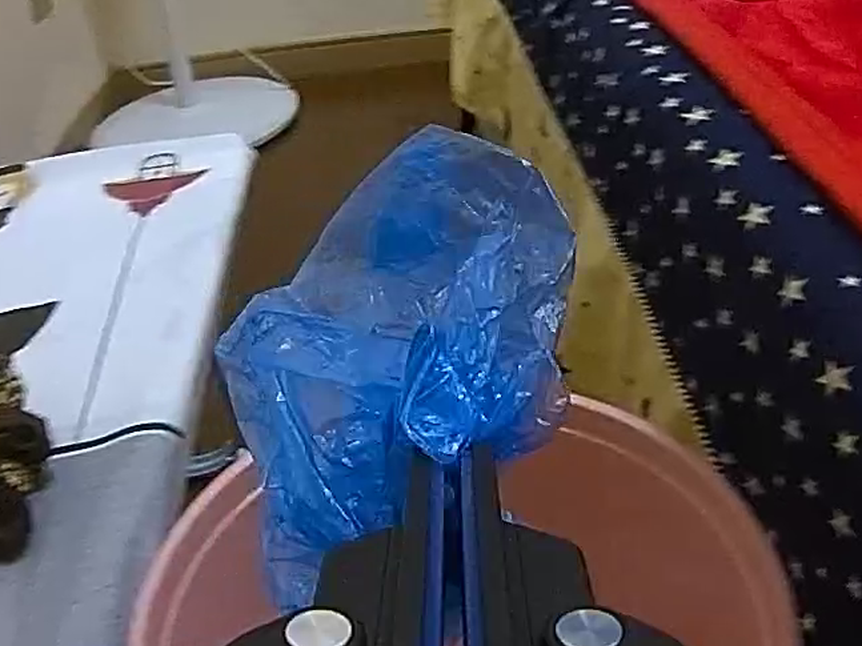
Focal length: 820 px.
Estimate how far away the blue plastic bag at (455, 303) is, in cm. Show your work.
True size ≈ 6.9 cm
Opposite edges: (249, 446), (569, 225)
Apparent size = sqrt((569 - 249)^2 + (446 - 225)^2) = 389 px
Depth = focal length * true size / apparent size = 820 * 6.9 / 389 = 14.5 cm
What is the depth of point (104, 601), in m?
0.279
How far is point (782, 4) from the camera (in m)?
0.395
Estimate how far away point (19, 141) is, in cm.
115.1
